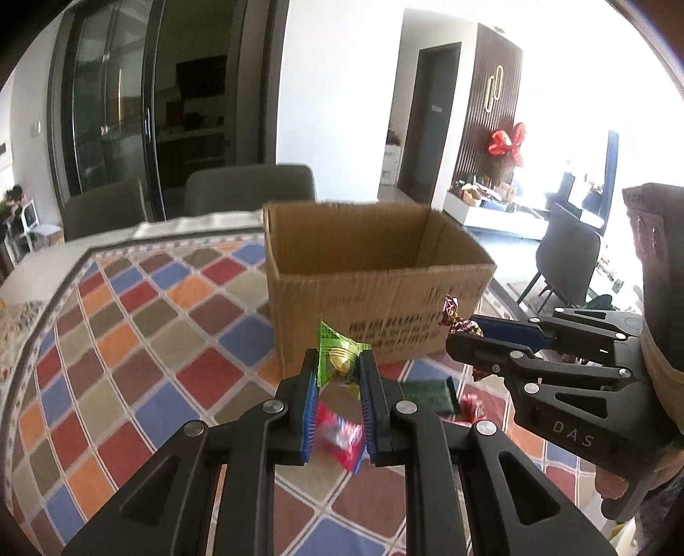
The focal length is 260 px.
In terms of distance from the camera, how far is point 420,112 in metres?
2.75

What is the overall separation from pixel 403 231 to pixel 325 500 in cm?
34.2

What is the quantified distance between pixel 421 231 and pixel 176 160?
3.34 metres

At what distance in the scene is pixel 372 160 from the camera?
134.5cm

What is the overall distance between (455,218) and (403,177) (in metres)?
1.44

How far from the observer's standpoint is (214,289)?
392mm

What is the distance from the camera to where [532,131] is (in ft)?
6.28

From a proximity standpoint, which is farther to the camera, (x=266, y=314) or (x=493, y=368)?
(x=266, y=314)

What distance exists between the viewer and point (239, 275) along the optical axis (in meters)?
0.43

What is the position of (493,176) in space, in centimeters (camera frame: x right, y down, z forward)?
(162.7, -120.1, 222.9)

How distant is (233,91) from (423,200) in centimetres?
258.4

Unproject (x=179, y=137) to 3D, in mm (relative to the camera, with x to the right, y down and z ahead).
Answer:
(-1903, -1840, 2315)

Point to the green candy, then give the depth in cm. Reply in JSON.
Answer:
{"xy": [338, 357], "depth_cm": 11.1}

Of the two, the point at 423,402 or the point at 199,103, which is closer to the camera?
the point at 423,402

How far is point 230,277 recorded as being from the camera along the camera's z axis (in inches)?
16.57

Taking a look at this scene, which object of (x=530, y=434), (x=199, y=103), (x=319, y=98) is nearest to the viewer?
(x=530, y=434)

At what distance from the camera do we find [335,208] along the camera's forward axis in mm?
312

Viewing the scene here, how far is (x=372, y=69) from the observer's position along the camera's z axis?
0.99 m
